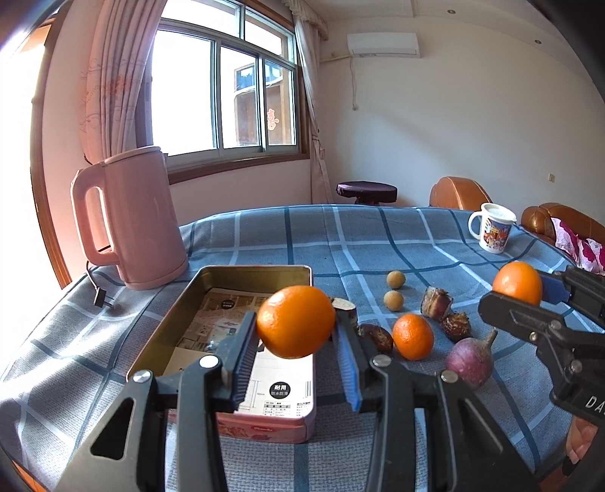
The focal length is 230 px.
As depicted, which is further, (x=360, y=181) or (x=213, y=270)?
(x=360, y=181)

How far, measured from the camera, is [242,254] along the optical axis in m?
0.430

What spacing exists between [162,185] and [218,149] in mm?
1216

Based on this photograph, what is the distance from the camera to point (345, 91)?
206.8 centimetres

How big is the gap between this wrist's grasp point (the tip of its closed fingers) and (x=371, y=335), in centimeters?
10.8

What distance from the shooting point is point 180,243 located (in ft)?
1.268

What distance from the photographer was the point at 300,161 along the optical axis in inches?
85.87

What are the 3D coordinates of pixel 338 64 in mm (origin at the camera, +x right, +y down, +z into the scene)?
(486, -2229, 1922)

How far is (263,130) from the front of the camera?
5.557 feet

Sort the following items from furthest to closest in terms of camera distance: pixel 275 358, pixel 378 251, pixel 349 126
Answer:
1. pixel 349 126
2. pixel 378 251
3. pixel 275 358

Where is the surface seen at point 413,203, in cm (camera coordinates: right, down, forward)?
(133.3, -63.1, 231.9)

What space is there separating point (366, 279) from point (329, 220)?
177mm

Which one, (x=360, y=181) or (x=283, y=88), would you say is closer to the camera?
(x=283, y=88)

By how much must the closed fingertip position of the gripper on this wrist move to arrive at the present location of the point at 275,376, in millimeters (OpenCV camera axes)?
(-19, 74, 64)

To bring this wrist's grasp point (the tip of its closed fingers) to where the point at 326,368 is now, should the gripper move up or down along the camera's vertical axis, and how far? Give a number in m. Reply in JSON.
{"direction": "down", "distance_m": 0.070}

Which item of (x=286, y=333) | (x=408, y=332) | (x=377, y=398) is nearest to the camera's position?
(x=377, y=398)

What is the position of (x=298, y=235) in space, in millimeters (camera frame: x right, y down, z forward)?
(4, -46, 457)

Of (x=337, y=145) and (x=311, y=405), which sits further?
(x=337, y=145)

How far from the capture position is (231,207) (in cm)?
149.1

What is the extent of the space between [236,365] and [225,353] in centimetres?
1.1

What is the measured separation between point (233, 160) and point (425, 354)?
1555mm

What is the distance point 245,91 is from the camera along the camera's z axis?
4.768ft

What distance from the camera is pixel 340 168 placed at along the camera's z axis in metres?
2.519

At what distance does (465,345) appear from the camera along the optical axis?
0.154m

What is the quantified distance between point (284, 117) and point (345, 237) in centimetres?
210.1

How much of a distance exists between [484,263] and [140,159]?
0.646 m

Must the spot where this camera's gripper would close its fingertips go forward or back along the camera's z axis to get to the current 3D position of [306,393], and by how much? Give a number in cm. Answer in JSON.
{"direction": "forward", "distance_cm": 4.5}
